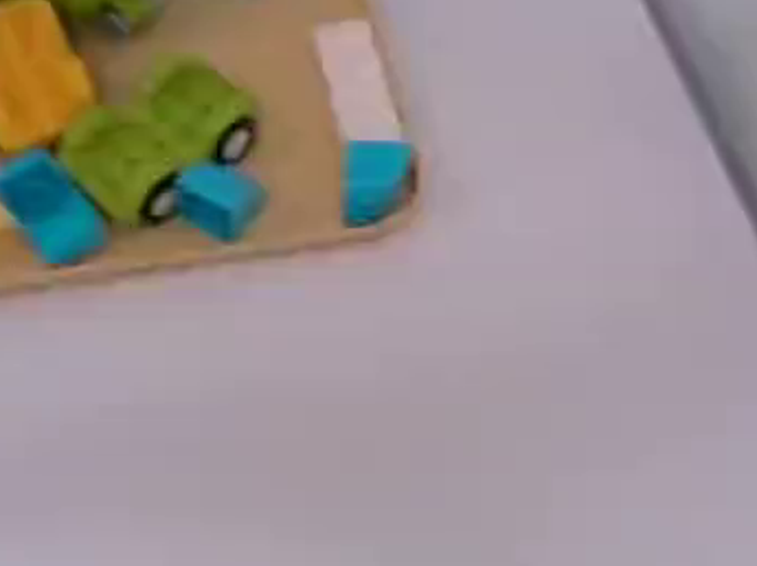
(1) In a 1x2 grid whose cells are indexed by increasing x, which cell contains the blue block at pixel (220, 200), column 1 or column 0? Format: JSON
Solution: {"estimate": "column 0"}
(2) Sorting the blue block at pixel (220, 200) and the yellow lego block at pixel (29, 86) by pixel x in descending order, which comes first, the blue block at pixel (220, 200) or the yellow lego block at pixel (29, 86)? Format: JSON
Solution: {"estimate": "the blue block"}
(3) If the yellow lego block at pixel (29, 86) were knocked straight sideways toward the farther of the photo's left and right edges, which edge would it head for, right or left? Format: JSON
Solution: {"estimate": "right"}
